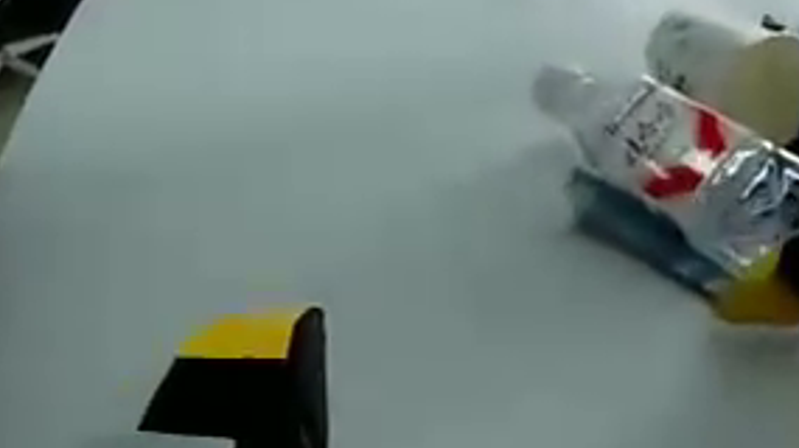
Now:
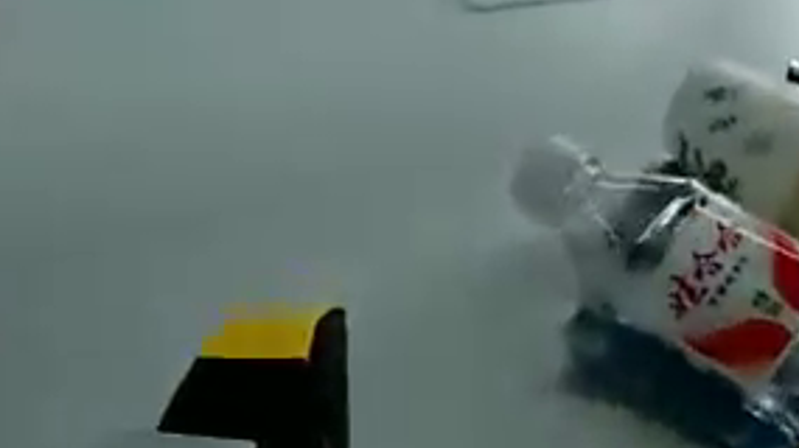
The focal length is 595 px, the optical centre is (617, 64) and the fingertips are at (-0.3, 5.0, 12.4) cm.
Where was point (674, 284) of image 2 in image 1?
[627, 145]
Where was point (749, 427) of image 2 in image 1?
[693, 258]
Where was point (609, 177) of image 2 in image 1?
[598, 84]
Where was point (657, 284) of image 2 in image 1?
[619, 147]
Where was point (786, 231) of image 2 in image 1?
[716, 110]
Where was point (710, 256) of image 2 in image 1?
[651, 124]
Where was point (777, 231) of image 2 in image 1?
[707, 108]
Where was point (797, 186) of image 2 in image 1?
[726, 78]
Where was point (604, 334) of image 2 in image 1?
[591, 189]
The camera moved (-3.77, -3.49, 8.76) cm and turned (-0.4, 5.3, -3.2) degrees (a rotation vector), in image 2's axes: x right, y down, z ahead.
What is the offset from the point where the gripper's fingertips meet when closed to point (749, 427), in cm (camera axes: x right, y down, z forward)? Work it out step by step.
Match in image 1: (693, 258)
Lens distortion: too large to triangulate
Estimated depth ≈ 16.8 cm
Right of the camera ≈ 4.4 cm
Down from the camera ≈ 12.1 cm
Offset = (right, down, depth) - fingertips = (4.4, 12.1, 16.8) - (-0.3, 5.0, 12.4) = (4.7, 7.1, 4.4) cm
Between the fingers? no
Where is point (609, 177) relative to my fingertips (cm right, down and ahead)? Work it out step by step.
Match in image 1: (598, 84)
Lens distortion: small
Corrected for the turn = (598, 84) rotated by (0.4, -5.3, 3.2) degrees = (542, 77)
Parallax in y = 77 - 177 = -100 px
Pixels from centre = 77 - 64 = 13 px
Depth = (focal length × move down - pixels from centre × move ahead) / parallax = (595 × (-3.49) - 13 × 8.76) / (-100) = (-2076.55 - 113.88) / (-100) = -2190.43 / (-100) = 21.9 cm
Right of the camera = (x - centre x) × depth / focal length = (609 - 617) × 21.9 / 595 = -0.3 cm
Down from the camera = (y - centre y) × depth / focal length = (177 - 64) × 21.9 / 595 = 4.2 cm
Offset = (right, down, depth) - fingertips = (-0.3, 4.2, 21.9) - (-0.3, 5.0, 12.4) = (0.0, -0.8, 9.5) cm
Between the fingers? no
